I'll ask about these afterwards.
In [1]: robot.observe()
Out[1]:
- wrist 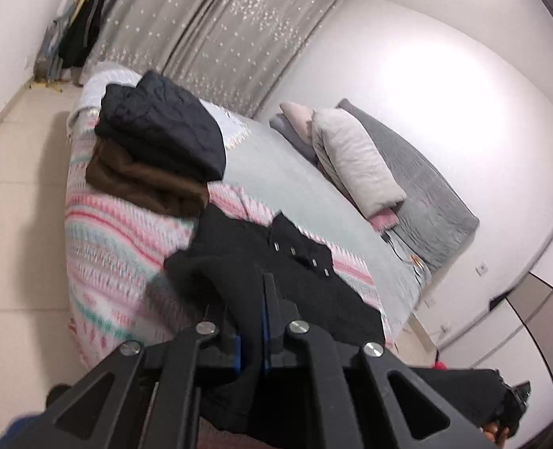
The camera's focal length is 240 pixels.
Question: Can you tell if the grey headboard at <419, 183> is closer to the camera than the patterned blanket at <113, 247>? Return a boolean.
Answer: false

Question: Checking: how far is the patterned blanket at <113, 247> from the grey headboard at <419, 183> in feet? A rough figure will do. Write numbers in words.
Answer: seven feet

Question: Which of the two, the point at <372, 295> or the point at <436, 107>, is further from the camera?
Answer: the point at <436, 107>

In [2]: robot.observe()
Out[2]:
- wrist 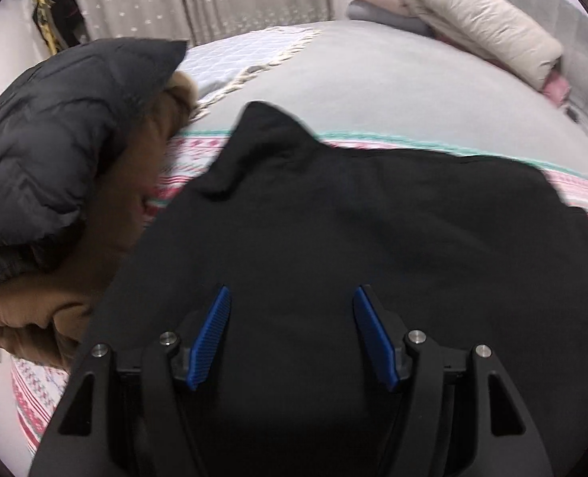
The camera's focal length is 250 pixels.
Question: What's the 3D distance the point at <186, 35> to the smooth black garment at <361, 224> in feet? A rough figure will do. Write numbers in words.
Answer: seven feet

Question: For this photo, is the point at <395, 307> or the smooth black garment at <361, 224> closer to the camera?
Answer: the point at <395, 307>

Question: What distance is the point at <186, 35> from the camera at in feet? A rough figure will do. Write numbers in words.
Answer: four feet

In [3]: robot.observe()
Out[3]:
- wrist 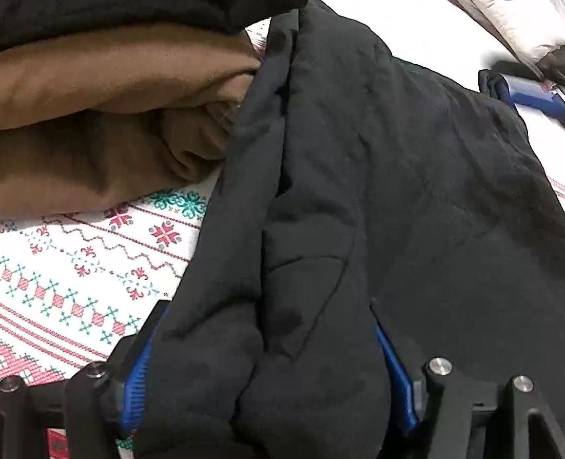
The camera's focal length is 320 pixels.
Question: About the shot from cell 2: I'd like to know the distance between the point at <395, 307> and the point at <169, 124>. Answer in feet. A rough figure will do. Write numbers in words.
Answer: one foot

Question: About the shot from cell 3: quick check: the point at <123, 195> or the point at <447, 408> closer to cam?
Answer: the point at <447, 408>

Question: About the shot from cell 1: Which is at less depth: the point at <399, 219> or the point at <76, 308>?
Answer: the point at <76, 308>

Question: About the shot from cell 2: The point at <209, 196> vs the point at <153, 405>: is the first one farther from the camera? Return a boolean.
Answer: true

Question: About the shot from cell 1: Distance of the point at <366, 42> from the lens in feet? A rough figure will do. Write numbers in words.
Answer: seven feet

